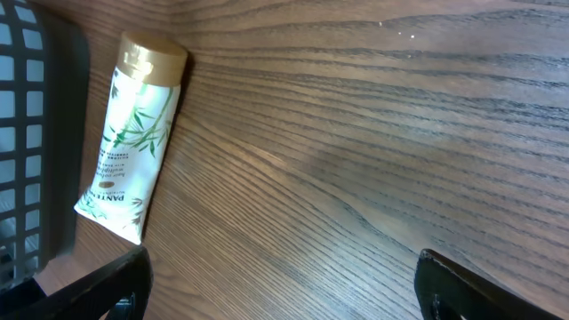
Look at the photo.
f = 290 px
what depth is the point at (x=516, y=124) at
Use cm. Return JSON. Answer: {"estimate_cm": 13.6}
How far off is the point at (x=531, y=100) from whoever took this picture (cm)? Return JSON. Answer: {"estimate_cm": 13.2}
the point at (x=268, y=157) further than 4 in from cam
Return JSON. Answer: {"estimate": true}
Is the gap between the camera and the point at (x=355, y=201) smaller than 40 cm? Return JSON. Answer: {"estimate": true}
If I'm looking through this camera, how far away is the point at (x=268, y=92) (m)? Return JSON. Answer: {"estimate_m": 0.205}
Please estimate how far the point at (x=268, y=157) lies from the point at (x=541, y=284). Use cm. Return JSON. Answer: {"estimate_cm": 16.7}
